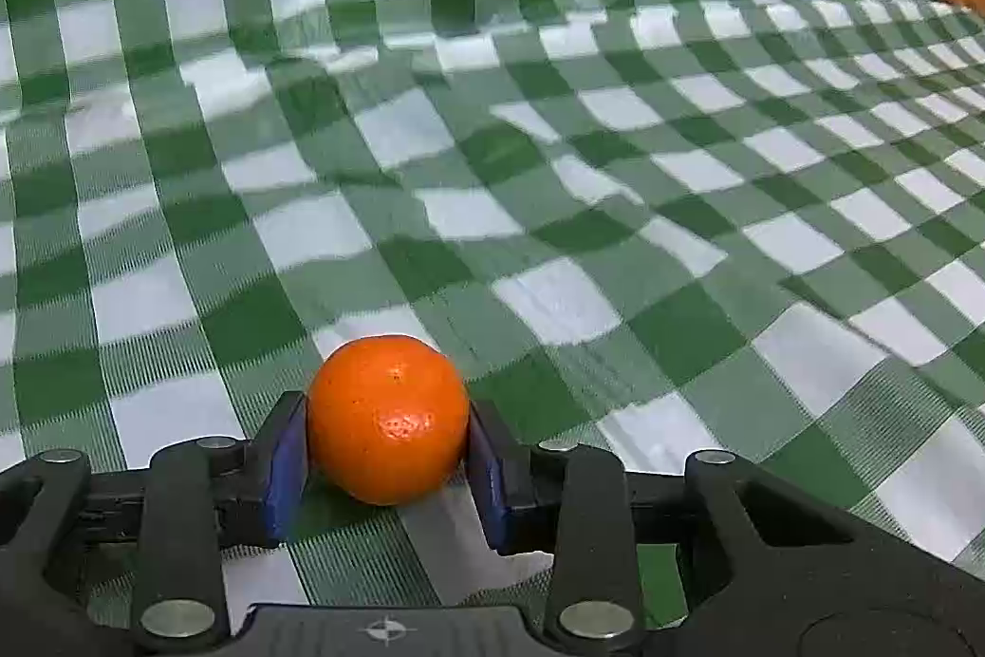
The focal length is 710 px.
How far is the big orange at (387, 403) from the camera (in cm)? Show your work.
Real span ≈ 3.3 cm
Edge pixels: (387, 335), (387, 504)
Span in pixels = 504 - 335 = 169 px
Depth = focal length · real span / span in pixels = 710 · 3.3 / 169 = 13.9 cm
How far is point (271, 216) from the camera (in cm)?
25.1
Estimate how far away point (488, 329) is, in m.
0.203
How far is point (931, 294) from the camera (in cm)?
21.4
